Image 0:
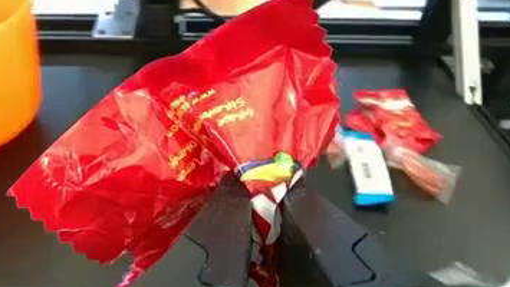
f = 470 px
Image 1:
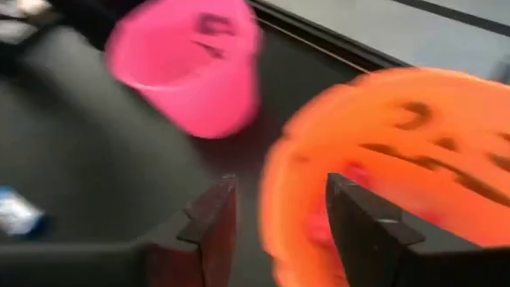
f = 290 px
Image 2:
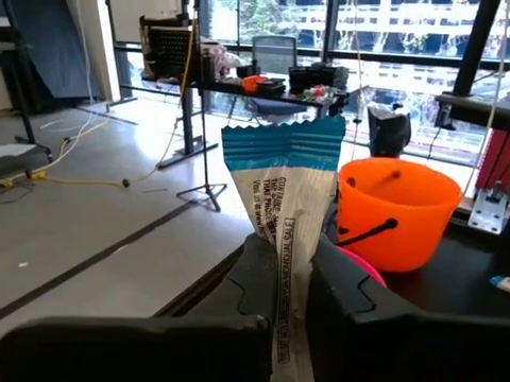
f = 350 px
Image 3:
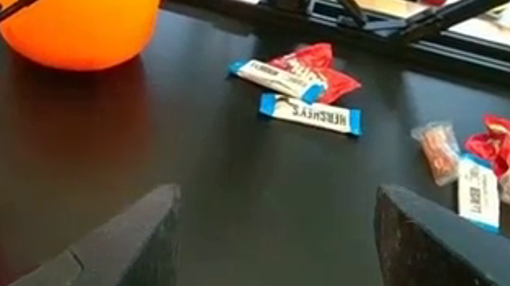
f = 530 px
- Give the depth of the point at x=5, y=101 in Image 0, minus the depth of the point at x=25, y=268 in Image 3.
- 5.3 centimetres
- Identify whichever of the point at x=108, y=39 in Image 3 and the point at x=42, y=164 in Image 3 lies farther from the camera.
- the point at x=108, y=39 in Image 3
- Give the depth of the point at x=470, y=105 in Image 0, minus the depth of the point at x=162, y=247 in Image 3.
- 48.1 centimetres
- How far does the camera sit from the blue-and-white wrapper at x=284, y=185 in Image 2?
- ~9.2 centimetres
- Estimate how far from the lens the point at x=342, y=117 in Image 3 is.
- ~50.7 centimetres
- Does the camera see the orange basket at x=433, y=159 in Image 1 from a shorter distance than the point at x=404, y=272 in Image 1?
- nope
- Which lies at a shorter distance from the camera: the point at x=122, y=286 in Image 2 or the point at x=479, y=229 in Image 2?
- the point at x=479, y=229 in Image 2
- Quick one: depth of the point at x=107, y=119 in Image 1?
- ~40.9 centimetres
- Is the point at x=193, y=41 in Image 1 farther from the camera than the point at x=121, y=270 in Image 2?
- nope
